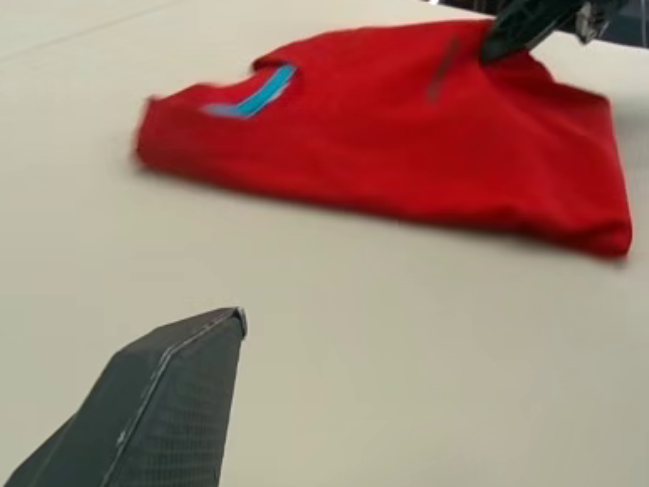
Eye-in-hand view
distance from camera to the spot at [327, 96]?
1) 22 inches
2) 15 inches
2) 15 inches
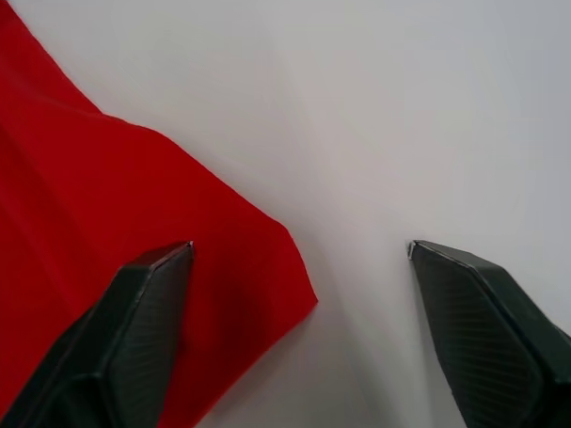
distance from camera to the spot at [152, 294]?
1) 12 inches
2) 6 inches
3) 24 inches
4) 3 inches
4) 3 inches
